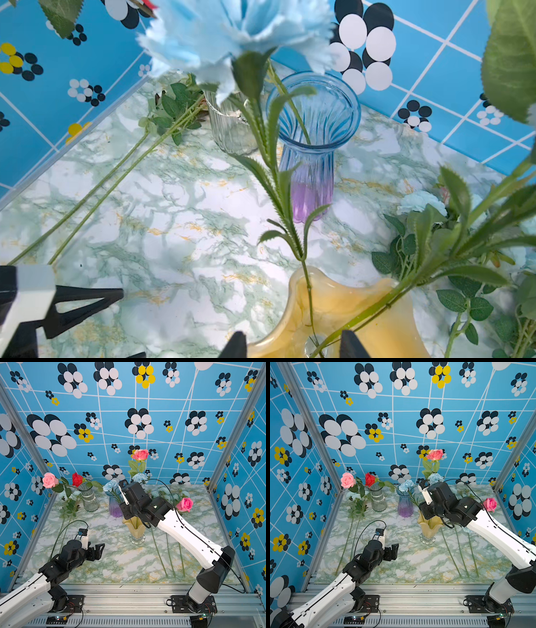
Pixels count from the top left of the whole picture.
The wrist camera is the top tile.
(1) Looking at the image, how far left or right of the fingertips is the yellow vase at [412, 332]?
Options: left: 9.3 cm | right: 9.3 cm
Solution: right: 9.3 cm
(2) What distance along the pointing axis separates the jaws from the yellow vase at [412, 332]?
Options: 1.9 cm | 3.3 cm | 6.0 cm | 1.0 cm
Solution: 6.0 cm
